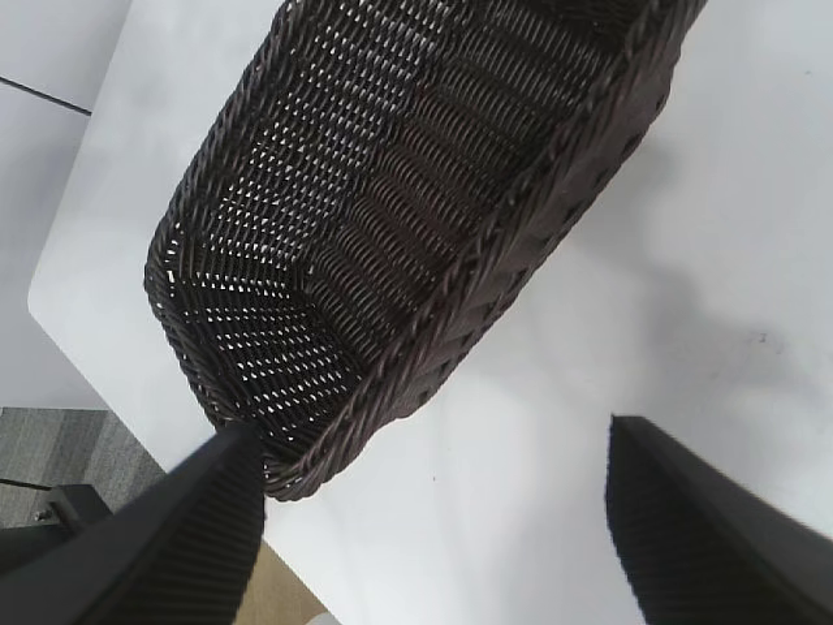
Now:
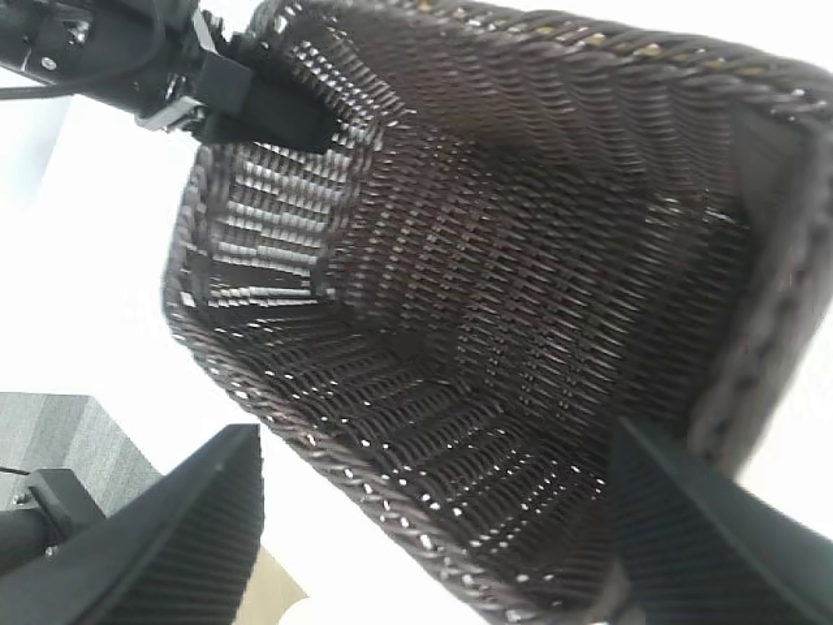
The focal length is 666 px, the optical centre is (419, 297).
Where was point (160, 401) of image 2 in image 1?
[179, 416]
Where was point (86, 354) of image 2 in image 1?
[106, 370]
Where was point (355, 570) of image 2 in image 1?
[374, 583]
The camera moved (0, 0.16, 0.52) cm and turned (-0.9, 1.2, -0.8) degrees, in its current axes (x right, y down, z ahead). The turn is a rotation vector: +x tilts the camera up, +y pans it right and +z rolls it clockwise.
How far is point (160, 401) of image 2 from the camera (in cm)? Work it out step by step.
Same point in image 1: (179, 416)
Lens distortion: small
With the camera's turn undone = (179, 416) rotated by (0.9, -1.2, 0.8) degrees = (162, 403)
Shift in x = 162 - 160 = 2 px, too small to triangulate
Estimated depth ≈ 53.0 cm
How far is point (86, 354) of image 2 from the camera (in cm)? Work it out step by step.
Same point in image 1: (106, 370)
Lens distortion: small
With the camera's turn undone = (106, 370) rotated by (0.9, -1.2, 0.8) degrees = (88, 356)
Shift in x = 88 - 86 = 2 px, too small to triangulate
Estimated depth ≈ 59.8 cm
